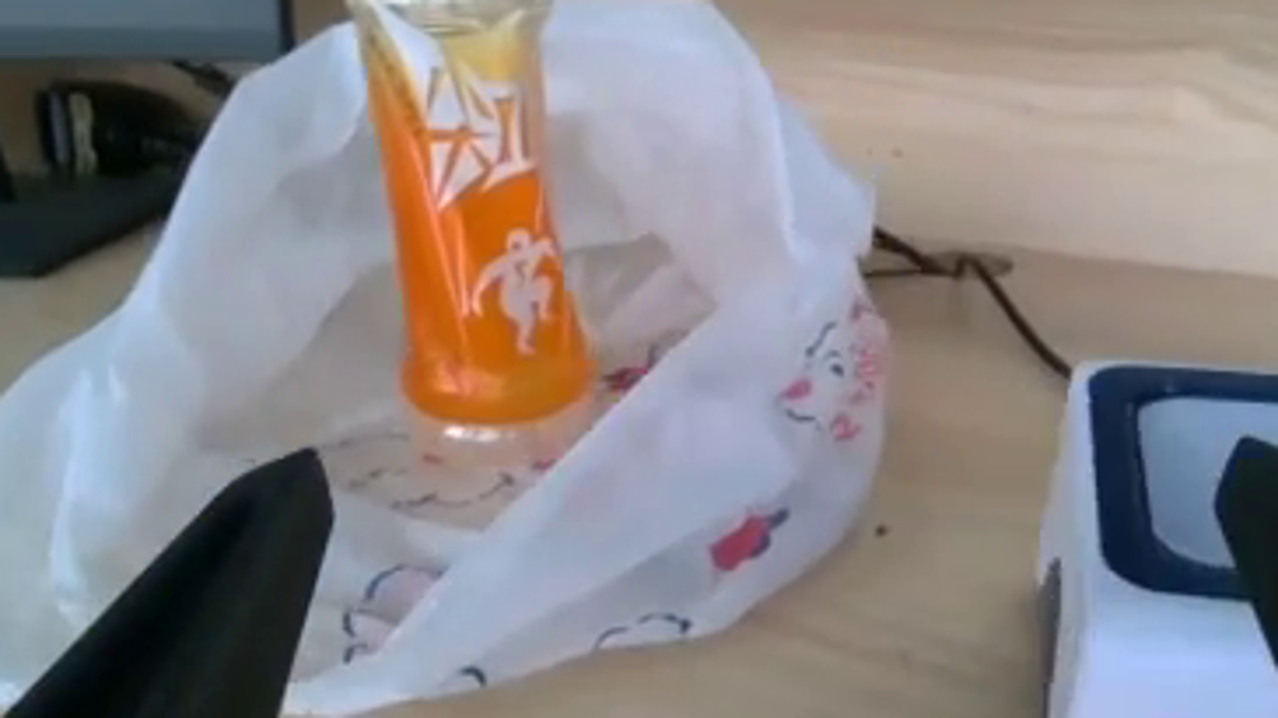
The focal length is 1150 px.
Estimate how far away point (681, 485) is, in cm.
31.0
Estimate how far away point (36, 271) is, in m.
0.625
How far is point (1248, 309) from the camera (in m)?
0.538
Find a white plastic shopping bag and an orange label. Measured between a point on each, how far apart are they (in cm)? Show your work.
White plastic shopping bag: at (498, 569), depth ≈ 28.8 cm
Orange label: at (498, 369), depth ≈ 39.9 cm
Gap in the image plane ≈ 6.9 cm
Depth gap = 39.9 - 28.8 = 11.1 cm
Straight-line distance = √(gap in the image plane² + depth gap²) = √(6.9² + 11.1²) = 13.1 cm
